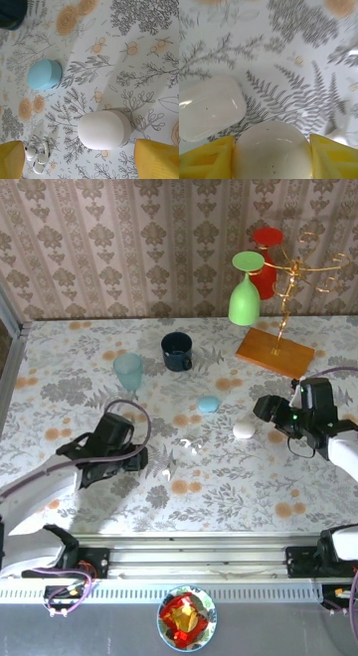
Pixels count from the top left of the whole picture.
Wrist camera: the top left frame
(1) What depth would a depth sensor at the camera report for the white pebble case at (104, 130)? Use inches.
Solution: Roughly 6.8 inches.
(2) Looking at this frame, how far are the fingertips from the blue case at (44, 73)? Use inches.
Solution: Roughly 6.5 inches.
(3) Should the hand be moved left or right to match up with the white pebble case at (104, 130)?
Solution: Right.
